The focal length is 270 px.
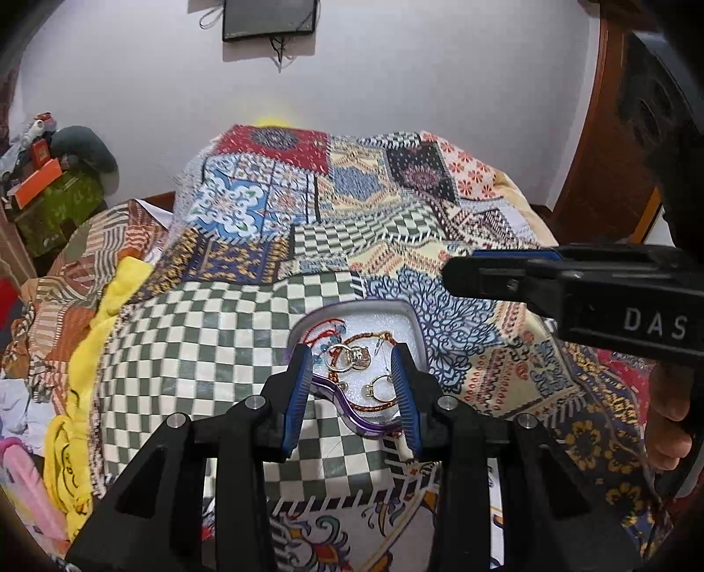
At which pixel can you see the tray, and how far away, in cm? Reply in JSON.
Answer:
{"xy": [414, 326], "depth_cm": 19.8}

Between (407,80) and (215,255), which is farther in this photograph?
(407,80)

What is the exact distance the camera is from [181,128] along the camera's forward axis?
95.7 centimetres

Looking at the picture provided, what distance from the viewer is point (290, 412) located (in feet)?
0.25

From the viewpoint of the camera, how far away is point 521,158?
1455 millimetres

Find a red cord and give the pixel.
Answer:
(325,334)

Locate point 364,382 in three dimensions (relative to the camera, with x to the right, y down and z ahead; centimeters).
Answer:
(0.7, 6.7, 17.4)

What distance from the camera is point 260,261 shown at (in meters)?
0.30

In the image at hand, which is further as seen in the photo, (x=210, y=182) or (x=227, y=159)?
(x=227, y=159)

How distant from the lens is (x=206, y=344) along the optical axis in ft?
0.61

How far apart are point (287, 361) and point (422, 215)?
0.26m

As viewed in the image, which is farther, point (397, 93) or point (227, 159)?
point (397, 93)

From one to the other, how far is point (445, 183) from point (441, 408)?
0.57 metres

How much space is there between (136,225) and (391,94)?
123.2 centimetres

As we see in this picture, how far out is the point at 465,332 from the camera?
219mm

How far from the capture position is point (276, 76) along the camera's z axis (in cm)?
92.2

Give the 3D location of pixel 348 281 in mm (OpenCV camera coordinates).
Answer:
(-4, -2, 245)

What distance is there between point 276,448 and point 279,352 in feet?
0.47

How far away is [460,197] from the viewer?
0.55m
